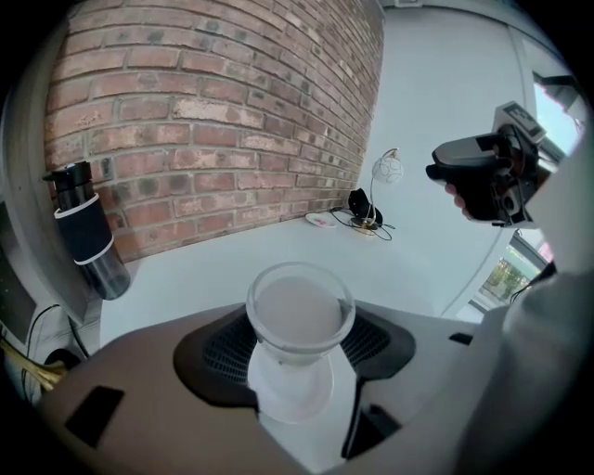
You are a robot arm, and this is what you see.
Question: Compute the depth difference, the surface at [295, 157] minus the surface at [200, 135]. Answer in millimeters. Number only.
Answer: 231

Question: Compute the depth difference, the surface at [293, 195] minus the surface at [268, 292]. Answer in millimeters. Number only.
Answer: 464

Question: Compute the depth difference, the surface at [277, 155] minus the surface at [206, 147]. Answer in millimeters. Number only.
Answer: 153

